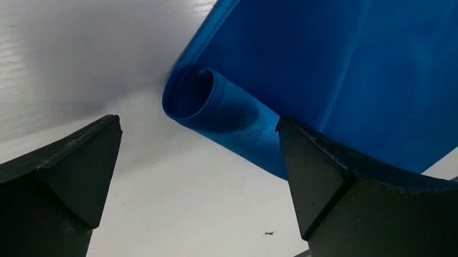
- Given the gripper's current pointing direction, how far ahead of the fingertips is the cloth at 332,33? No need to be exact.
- Estimated 0.06 meters.
